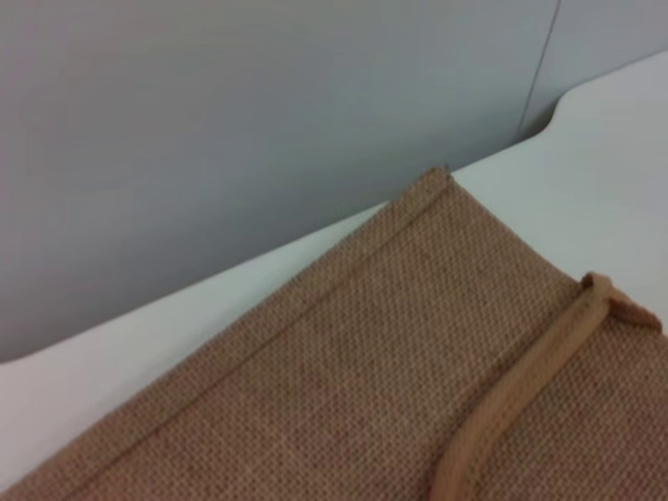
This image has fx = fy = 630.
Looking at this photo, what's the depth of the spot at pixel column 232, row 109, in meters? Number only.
0.270
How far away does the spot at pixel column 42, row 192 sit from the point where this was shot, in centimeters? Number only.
25.0
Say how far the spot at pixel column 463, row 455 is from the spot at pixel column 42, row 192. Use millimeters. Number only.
184
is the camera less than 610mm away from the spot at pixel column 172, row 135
Yes
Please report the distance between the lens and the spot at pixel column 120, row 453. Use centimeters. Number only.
20.6
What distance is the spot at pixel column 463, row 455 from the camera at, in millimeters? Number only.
207
